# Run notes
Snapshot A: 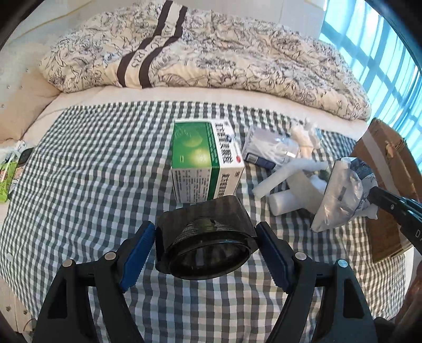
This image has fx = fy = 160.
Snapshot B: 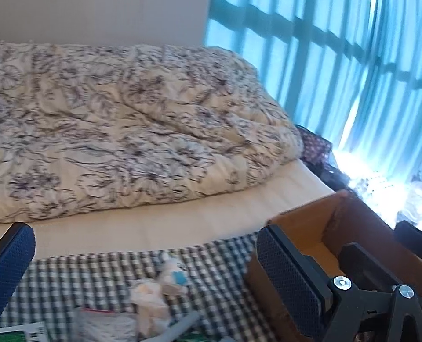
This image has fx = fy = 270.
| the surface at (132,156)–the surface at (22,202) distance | 26.2 centimetres |
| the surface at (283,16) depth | 142.6 centimetres |
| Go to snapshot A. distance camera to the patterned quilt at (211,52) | 44.5 centimetres |
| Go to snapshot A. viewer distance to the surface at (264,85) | 38.9 centimetres |
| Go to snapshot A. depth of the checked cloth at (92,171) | 24.1 centimetres |
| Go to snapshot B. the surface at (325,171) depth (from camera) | 195.6 centimetres |
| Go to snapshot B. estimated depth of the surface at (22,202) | 43.4 centimetres |
